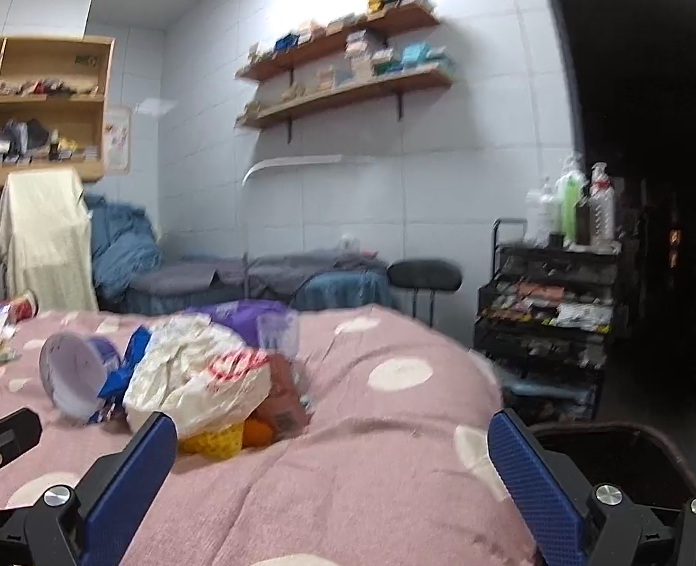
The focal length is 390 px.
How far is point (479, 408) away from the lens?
0.36 metres

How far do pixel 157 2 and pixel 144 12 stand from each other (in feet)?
0.60

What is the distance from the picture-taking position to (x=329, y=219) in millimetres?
1915

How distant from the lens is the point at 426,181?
157.1 centimetres

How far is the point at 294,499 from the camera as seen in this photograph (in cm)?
19.4

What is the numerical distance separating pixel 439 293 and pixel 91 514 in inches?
62.50

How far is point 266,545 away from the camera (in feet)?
0.52

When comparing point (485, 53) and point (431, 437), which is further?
point (485, 53)

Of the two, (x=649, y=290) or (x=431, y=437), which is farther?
(x=649, y=290)

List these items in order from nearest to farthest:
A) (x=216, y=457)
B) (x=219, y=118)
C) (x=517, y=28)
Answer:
(x=216, y=457) < (x=517, y=28) < (x=219, y=118)

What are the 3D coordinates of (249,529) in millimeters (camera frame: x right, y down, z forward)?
(-50, 127, 166)

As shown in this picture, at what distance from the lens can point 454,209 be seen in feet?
4.96

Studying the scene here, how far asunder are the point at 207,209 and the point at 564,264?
233.7cm

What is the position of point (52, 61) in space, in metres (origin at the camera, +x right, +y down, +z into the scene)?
(-1.779, -1.416, 1.550)

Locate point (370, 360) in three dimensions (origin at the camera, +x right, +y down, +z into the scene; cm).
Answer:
(2.7, 9.1, 44.9)

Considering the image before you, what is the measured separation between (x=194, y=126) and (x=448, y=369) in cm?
282.3

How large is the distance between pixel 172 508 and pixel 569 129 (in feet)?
5.02

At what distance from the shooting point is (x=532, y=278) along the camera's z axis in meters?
0.89

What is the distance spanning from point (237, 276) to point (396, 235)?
753 millimetres

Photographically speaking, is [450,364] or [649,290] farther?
[649,290]

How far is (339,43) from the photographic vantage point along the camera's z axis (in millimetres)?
1624

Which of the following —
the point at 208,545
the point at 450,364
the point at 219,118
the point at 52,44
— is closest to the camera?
the point at 208,545

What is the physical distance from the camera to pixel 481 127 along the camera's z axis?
1.39 m
